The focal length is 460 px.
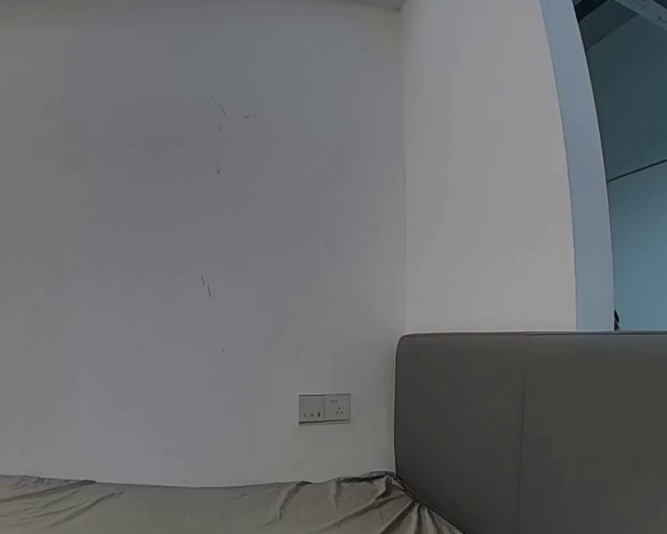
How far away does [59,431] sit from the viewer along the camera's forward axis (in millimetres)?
1254

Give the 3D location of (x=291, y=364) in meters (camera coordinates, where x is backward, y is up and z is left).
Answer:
(-1.468, -0.315, 0.137)

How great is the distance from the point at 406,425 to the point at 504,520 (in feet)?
1.864

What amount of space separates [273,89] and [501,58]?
2.765ft

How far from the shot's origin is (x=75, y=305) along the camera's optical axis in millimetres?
1335

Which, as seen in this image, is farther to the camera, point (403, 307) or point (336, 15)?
point (336, 15)

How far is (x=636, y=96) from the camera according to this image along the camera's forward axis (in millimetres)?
4953

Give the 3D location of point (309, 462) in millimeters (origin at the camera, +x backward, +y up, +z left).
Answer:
(-1428, -644, 82)

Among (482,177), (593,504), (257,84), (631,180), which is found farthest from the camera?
(631,180)

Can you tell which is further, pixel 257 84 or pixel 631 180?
pixel 631 180

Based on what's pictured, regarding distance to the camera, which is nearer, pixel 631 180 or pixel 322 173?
pixel 322 173

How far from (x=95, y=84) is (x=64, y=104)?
0.425 ft

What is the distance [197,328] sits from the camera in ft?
4.653

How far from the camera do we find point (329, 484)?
139.5cm

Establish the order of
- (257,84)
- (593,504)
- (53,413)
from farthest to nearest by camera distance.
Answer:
1. (257,84)
2. (53,413)
3. (593,504)

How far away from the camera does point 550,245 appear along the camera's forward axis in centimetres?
87.1

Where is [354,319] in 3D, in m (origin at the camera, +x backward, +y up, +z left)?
(-1.538, -0.176, -0.070)

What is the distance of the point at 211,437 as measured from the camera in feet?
4.495

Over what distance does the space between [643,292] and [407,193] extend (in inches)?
191.08

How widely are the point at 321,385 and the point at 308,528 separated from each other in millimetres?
526

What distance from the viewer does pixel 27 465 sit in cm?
120.4

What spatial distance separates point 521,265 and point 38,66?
1.759m

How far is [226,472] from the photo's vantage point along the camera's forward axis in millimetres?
1360
